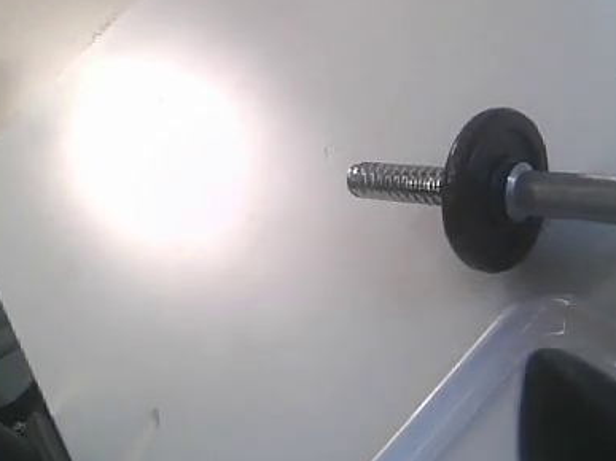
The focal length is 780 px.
Guess how far pixel x=460, y=426 is from the lens. Report lengths in cm. Just the number. -> 44.4
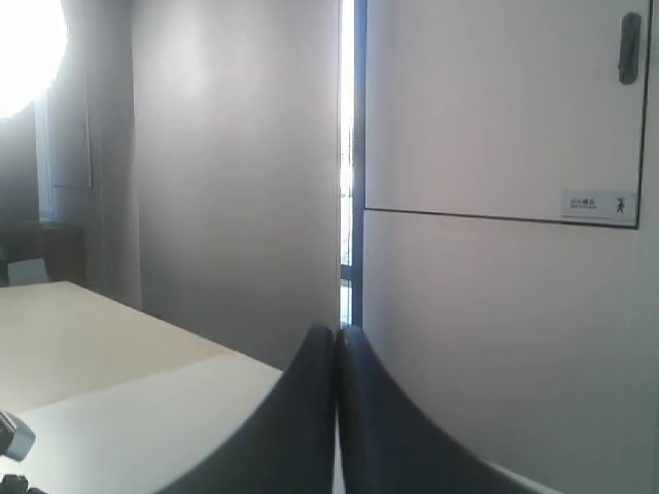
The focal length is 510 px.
Guess how far pixel x=213, y=118 is from the lens. Report lengths in cm. Just the number. -> 207.0
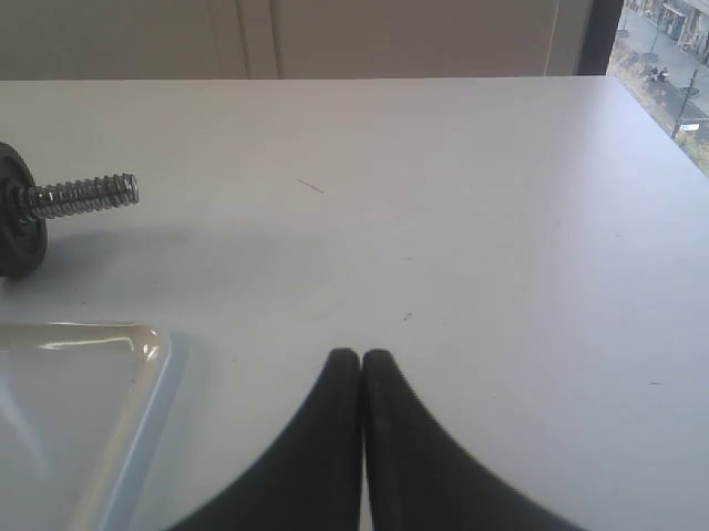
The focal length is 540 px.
Guess how far pixel x=165, y=144 is from the lens. Report lengths in cm. Just the number. -> 48.0
